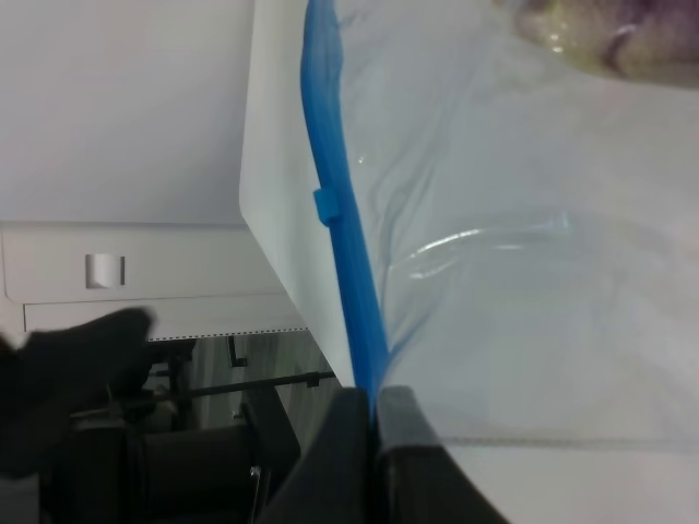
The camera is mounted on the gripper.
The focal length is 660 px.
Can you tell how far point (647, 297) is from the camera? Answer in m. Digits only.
0.251
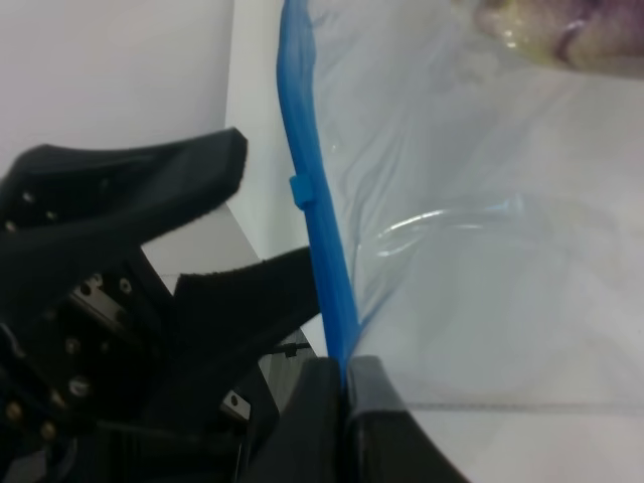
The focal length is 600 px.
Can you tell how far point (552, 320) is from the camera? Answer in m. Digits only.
0.271
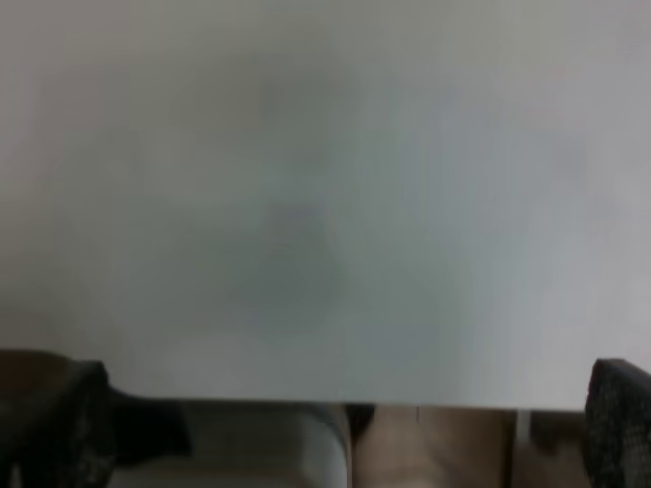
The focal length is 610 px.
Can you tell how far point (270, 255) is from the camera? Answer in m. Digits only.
0.330
